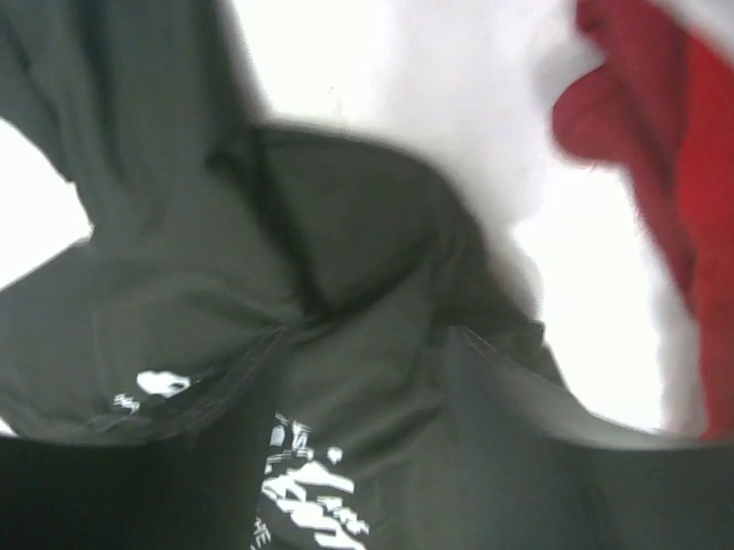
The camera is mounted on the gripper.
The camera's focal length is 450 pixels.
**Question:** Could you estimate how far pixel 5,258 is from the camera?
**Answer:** 30.1 cm

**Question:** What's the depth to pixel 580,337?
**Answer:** 18.2 cm

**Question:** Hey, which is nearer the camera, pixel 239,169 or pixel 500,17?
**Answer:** pixel 500,17

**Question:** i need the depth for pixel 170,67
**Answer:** 16.8 cm

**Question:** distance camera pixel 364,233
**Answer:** 18.2 cm

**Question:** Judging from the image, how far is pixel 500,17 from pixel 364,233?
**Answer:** 8.8 cm

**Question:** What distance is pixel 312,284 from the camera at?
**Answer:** 20.2 cm

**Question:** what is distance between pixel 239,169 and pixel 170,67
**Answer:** 4.4 cm

